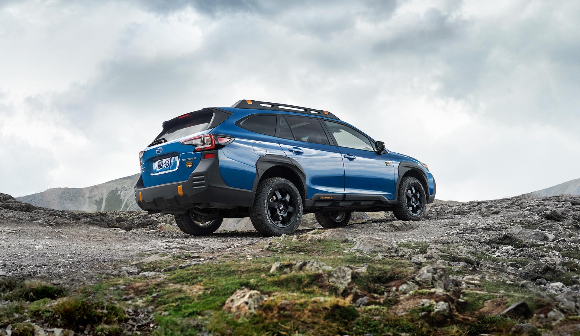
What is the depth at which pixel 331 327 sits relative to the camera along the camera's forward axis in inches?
101

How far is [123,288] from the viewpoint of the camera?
335 cm

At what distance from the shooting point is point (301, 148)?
6.31m

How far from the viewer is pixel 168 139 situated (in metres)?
6.14

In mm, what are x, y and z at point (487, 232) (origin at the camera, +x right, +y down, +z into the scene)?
(2887, 938, 6410)

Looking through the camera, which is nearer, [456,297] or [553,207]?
[456,297]

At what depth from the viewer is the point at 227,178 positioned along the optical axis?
214 inches

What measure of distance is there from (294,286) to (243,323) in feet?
2.12

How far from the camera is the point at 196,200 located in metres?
5.45

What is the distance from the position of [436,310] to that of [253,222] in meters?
3.37

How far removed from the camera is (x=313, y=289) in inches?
120

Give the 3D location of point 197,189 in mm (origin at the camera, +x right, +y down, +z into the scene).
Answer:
(-1135, 264, 5383)

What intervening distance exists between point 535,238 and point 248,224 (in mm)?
10436

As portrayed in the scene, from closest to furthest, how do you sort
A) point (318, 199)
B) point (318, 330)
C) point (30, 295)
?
point (318, 330)
point (30, 295)
point (318, 199)

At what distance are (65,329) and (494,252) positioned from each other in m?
4.48

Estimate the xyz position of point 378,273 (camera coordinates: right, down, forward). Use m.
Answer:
(0.69, 0.83, 3.45)

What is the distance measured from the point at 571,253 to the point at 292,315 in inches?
158

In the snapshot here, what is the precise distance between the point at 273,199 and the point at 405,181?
3.21 metres

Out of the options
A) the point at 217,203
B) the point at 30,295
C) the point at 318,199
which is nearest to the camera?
the point at 30,295

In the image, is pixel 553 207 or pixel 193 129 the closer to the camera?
pixel 193 129

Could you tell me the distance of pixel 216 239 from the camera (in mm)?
6137

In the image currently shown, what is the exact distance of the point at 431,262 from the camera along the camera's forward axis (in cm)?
412

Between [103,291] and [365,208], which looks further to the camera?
[365,208]
